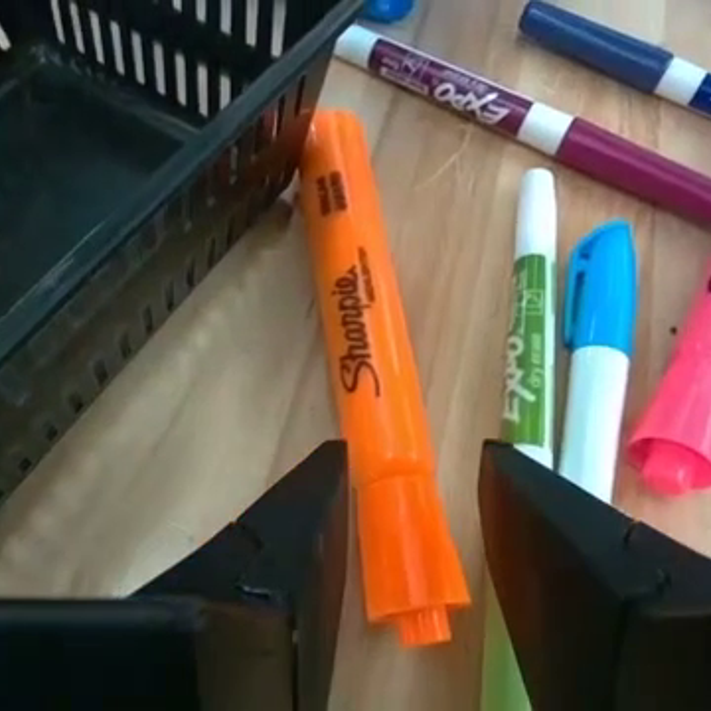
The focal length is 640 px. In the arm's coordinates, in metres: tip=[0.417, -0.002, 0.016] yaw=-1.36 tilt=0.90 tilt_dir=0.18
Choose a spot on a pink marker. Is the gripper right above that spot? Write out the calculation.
Pink marker: pixel (678, 451)
Spot straight below the gripper: (412, 493)
Offset right in the picture ~ 0.056 m
Offset up in the picture ~ 0.012 m
Picture right, in the arm's axes = (cos(yaw), sin(yaw)) = (cos(-1.36), sin(-1.36)) = (0.209, -0.978)
Picture up, in the arm's axes = (-sin(yaw), cos(yaw)) = (0.978, 0.209)
Move = offset right * picture right + offset up * picture up = 0.056 * (0.209, -0.978) + 0.012 * (0.978, 0.209) = (0.023, -0.052) m
Goal = tip + move = (0.417, -0.002) + (0.023, -0.052) = (0.440, -0.054) m
Distance to move = sqrt(0.023**2 + (-0.052)**2) = 0.057 m
Lined up (within 0.02 m)? 0.057 >= 0.02, so no
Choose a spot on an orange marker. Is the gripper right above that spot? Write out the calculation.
Orange marker: pixel (415, 579)
Spot straight below the gripper: (412, 493)
Offset right in the picture ~ 0.000 m
Offset up in the picture ~ -0.015 m
Picture right, in the arm's axes = (cos(yaw), sin(yaw)) = (cos(-1.36), sin(-1.36)) = (0.209, -0.978)
Picture up, in the arm's axes = (-sin(yaw), cos(yaw)) = (0.978, 0.209)
Move = offset right * picture right + offset up * picture up = 0.000 * (0.209, -0.978) + (-0.015) * (0.978, 0.209) = (-0.015, -0.003) m
Goal = tip + move = (0.417, -0.002) + (-0.015, -0.003) = (0.402, -0.005) m
Distance to move = sqrt((-0.015)**2 + (-0.003)**2) = 0.015 m
Lined up (within 0.02 m)? 0.015 < 0.02, so yes
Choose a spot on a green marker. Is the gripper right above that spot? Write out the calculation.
Green marker: pixel (534, 344)
Spot straight below the gripper: (412, 493)
Offset right in the picture ~ 0.028 m
Offset up in the picture ~ 0.036 m
Picture right, in the arm's axes = (cos(yaw), sin(yaw)) = (cos(-1.36), sin(-1.36)) = (0.209, -0.978)
Picture up, in the arm's axes = (-sin(yaw), cos(yaw)) = (0.978, 0.209)
Move = offset right * picture right + offset up * picture up = 0.028 * (0.209, -0.978) + 0.036 * (0.978, 0.209) = (0.041, -0.020) m
Goal = tip + move = (0.417, -0.002) + (0.041, -0.020) = (0.458, -0.022) m
Distance to move = sqrt(0.041**2 + (-0.020)**2) = 0.046 m
Lined up (within 0.02 m)? 0.046 >= 0.02, so no
